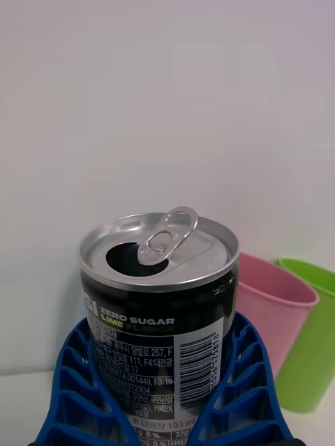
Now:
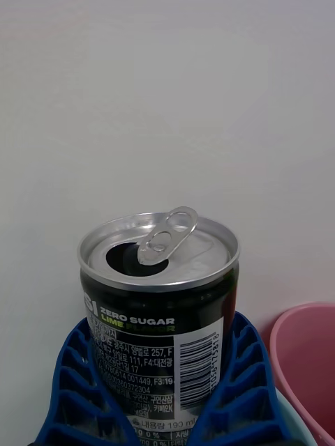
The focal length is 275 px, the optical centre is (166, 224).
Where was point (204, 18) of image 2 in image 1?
[203, 85]
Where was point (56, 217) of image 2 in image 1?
[122, 149]
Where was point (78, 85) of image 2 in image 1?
[150, 95]
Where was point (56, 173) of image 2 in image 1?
[129, 128]
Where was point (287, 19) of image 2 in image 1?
[235, 95]
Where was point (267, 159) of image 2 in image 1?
[220, 154]
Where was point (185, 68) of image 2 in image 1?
[192, 102]
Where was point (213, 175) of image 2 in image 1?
[194, 153]
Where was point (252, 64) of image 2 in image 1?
[219, 108]
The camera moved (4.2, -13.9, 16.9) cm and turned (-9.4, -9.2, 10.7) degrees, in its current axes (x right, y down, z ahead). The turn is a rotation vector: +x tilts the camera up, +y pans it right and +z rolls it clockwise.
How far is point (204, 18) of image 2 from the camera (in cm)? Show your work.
In image 1: (203, 85)
Lens distortion: small
With the camera's turn undone = (203, 85) rotated by (9.4, 9.2, -10.7) degrees = (221, 8)
Parallax in x = 221 - 204 = 17 px
Pixels from centre = 221 - 166 = 55 px
Depth = (focal length * move right - pixels from centre * move ahead) / parallax = (275 * 4.2 - 55 * 16.9) / 17 = (1155 - 929.5) / 17 = 225.5 / 17 = 13.3 cm
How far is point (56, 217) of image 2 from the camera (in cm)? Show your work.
In image 1: (122, 149)
Lens distortion: small
With the camera's turn undone = (122, 149) rotated by (9.4, 9.2, -10.7) degrees = (147, 106)
Parallax in y = 106 - 217 = -111 px
Pixels from centre = 106 - 224 = -118 px
Depth = (focal length * move down - pixels from centre * move ahead) / parallax = (275 * (-13.9) - (-118) * 16.9) / (-111) = (-3822.5 - (-1994.2)) / (-111) = -1828.3 / (-111) = 16.5 cm
